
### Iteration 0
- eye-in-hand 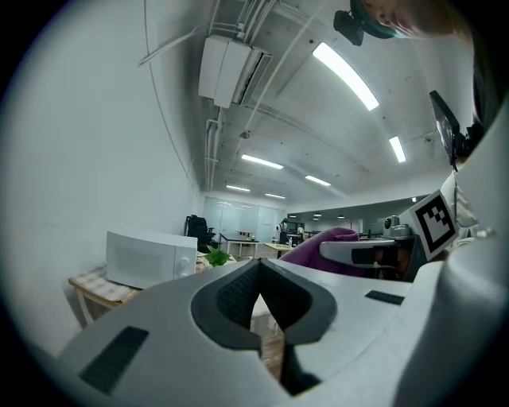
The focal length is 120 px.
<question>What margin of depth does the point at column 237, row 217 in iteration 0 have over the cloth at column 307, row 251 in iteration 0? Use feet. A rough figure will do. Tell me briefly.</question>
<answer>About 19 feet further away.</answer>
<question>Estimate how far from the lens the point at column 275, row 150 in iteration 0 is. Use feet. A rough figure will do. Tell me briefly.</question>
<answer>Close to 12 feet.</answer>

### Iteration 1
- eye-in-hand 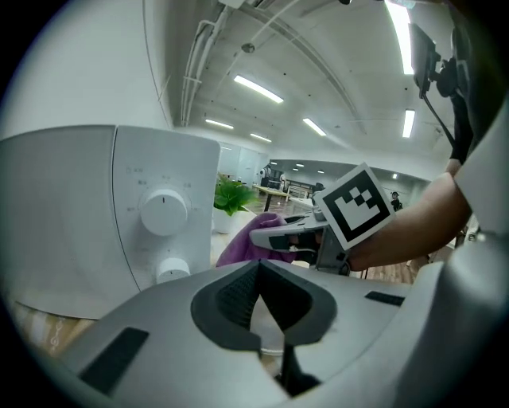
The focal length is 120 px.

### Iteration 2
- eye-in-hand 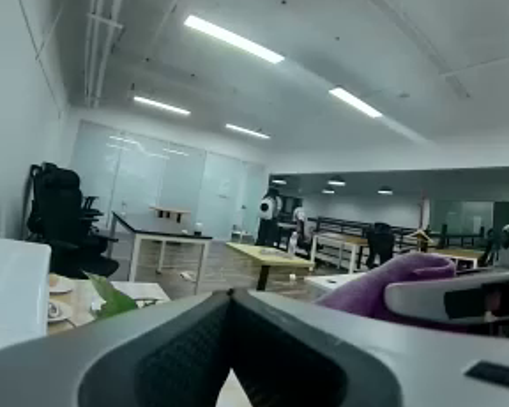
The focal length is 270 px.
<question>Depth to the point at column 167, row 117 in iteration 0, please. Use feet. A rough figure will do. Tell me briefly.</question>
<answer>That's 3 feet.</answer>
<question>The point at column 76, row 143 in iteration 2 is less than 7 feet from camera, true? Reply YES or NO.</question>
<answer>NO.</answer>
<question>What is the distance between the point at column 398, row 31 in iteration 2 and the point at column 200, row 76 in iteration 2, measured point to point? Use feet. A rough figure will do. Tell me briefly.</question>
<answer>Around 12 feet.</answer>
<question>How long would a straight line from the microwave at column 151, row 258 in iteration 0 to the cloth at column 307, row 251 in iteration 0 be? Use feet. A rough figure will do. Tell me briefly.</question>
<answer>Roughly 2 feet in a straight line.</answer>
